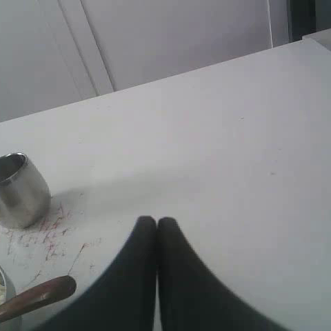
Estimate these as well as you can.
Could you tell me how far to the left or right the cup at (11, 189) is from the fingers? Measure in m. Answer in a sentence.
Measured sideways from the fingers, the position of the cup at (11, 189) is 0.162 m to the left.
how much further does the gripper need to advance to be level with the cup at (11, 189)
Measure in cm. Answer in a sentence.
Only counting the approach direction, the cup at (11, 189) is forward of the fingertip plane by 25.4 cm.
